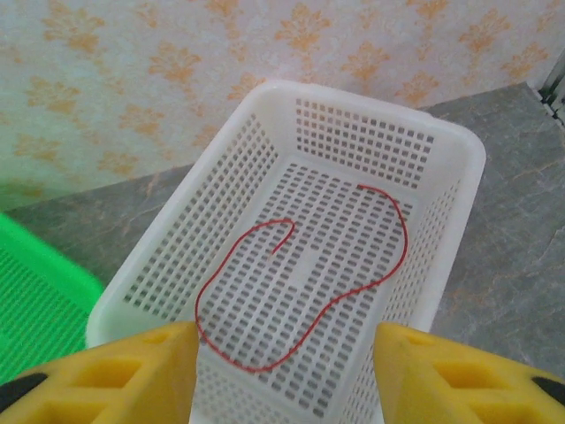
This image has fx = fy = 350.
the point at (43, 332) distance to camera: 42 cm.
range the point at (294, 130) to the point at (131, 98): 20 cm.
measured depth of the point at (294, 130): 45 cm.
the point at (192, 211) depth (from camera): 37 cm.
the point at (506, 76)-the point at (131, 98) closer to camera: The point at (131, 98).
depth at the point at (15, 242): 40 cm.
